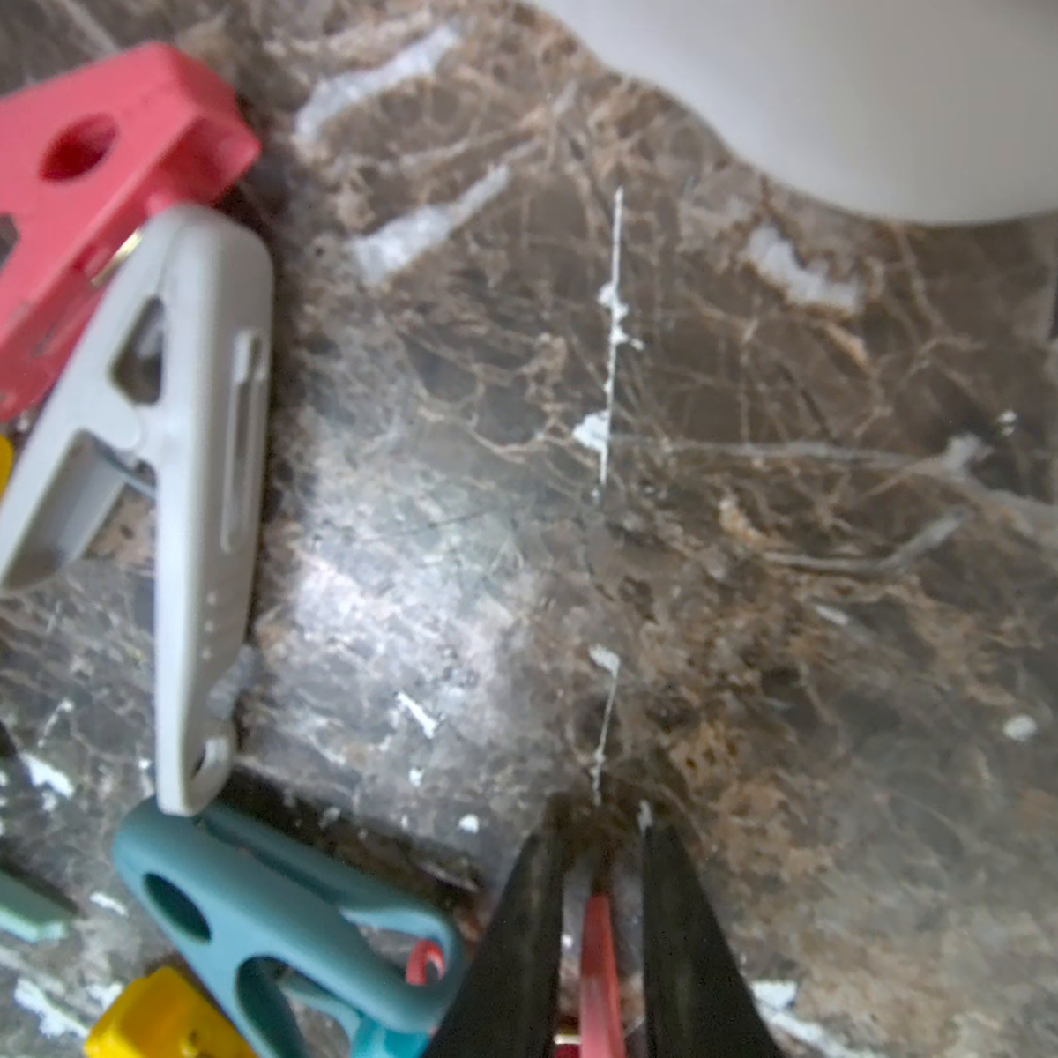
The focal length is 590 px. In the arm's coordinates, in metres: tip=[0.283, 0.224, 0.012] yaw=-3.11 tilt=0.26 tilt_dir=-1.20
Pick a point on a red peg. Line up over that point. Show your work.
Red peg: pixel (29, 210)
Where the gripper would land: (603, 852)
Offset right in the image ≈ -0.068 m
Offset up in the image ≈ 0.088 m
Image right, in the arm's axes = (cos(yaw), sin(yaw)) = (cos(-3.11), sin(-3.11)) = (-1.000, -0.032)
Image up, in the arm's axes = (-sin(yaw), cos(yaw)) = (0.032, -1.000)
Move = offset right * image right + offset up * image up = -0.068 * (-1.000, -0.032) + 0.088 * (0.032, -1.000) = (0.071, -0.086) m
New position = tip + move = (0.283, 0.224) + (0.071, -0.086) = (0.354, 0.138) m
Distance to move = sqrt(0.071^2 + (-0.086)^2) = 0.112 m
Lined up before the move (within 0.02 m)? 0.112 >= 0.02, so no
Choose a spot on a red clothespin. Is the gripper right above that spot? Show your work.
Red clothespin: pixel (599, 971)
Where the gripper would land: (603, 852)
Offset right in the image ≈ -0.001 m
Offset up in the image ≈ -0.016 m
Image right, in the arm's axes = (cos(yaw), sin(yaw)) = (cos(-3.11), sin(-3.11)) = (-1.000, -0.032)
Image up, in the arm's axes = (-sin(yaw), cos(yaw)) = (0.032, -1.000)
Move = offset right * image right + offset up * image up = -0.001 * (-1.000, -0.032) + (-0.016) * (0.032, -1.000) = (0.000, 0.016) m
New position = tip + move = (0.283, 0.224) + (0.000, 0.016) = (0.283, 0.240) m
Distance to move = sqrt(0.000^2 + 0.016^2) = 0.016 m
Lined up (within 0.02 m)? 0.016 < 0.02, so yes
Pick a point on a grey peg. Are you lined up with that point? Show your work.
Grey peg: pixel (185, 477)
Where the gripper would land: (603, 852)
Offset right in the image ≈ -0.051 m
Offset up in the image ≈ 0.059 m
Image right, in the arm's axes = (cos(yaw), sin(yaw)) = (cos(-3.11), sin(-3.11)) = (-1.000, -0.032)
Image up, in the arm's axes = (-sin(yaw), cos(yaw)) = (0.032, -1.000)
Move = offset right * image right + offset up * image up = -0.051 * (-1.000, -0.032) + 0.059 * (0.032, -1.000) = (0.053, -0.057) m
New position = tip + move = (0.283, 0.224) + (0.053, -0.057) = (0.336, 0.167) m
Distance to move = sqrt(0.053^2 + (-0.057)^2) = 0.078 m
Lined up (within 0.02 m)? 0.078 >= 0.02, so no
